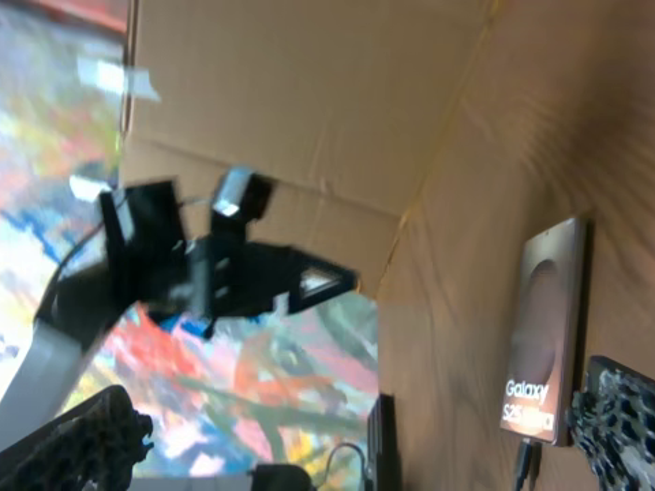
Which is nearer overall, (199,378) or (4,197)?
(4,197)

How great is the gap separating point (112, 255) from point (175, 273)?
0.199ft

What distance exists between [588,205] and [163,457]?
1408 mm

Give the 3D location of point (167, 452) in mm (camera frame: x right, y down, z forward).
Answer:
(-478, 618, 1335)

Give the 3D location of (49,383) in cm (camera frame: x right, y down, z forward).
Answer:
(-25.9, 12.9, 41.9)

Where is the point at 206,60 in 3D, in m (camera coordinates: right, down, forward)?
(-0.217, -0.333, 0.799)

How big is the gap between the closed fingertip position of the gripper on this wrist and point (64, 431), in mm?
51

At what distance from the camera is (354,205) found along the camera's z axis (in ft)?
2.962

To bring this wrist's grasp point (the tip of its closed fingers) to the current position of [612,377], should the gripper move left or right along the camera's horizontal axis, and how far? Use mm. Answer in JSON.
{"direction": "right", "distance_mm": 50}

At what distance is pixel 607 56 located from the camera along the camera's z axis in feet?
1.148

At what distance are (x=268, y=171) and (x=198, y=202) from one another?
0.552 feet

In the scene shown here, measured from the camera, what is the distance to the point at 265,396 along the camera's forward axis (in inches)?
47.13

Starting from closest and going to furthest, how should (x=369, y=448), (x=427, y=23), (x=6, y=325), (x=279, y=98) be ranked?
(x=369, y=448) → (x=427, y=23) → (x=279, y=98) → (x=6, y=325)

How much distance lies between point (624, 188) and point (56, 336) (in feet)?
1.557

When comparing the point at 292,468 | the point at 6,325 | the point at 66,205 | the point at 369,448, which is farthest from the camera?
the point at 6,325

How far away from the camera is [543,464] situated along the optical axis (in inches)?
11.45

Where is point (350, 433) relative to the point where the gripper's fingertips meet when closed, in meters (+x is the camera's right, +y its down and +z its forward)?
(0.061, 0.487, 1.135)

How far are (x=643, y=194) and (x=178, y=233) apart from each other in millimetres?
370

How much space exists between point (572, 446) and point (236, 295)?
0.246 meters

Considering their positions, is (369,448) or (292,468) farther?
(369,448)

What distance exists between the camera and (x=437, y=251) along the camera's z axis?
648mm

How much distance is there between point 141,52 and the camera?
0.810 meters

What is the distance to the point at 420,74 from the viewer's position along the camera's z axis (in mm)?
771

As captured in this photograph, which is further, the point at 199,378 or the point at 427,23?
the point at 199,378

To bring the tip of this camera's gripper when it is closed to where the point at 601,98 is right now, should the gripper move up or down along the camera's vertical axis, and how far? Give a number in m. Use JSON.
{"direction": "up", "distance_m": 0.151}

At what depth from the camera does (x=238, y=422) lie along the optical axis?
1.254 m

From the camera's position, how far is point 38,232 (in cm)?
102.5
